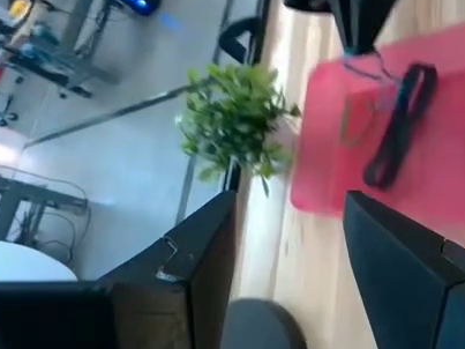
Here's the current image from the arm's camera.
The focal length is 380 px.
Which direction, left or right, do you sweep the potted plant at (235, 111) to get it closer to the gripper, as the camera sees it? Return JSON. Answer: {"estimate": "right"}
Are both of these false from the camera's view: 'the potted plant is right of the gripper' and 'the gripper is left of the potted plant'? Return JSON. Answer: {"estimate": "yes"}
